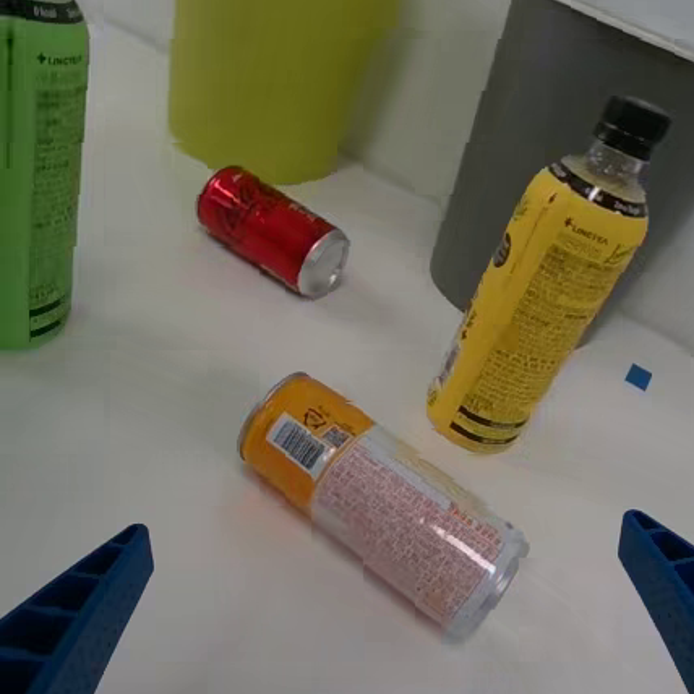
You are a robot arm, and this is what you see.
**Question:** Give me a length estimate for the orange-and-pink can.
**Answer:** 13.2 cm

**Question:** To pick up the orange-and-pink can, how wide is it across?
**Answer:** 5.3 cm

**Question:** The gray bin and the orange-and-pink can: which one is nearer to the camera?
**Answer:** the orange-and-pink can

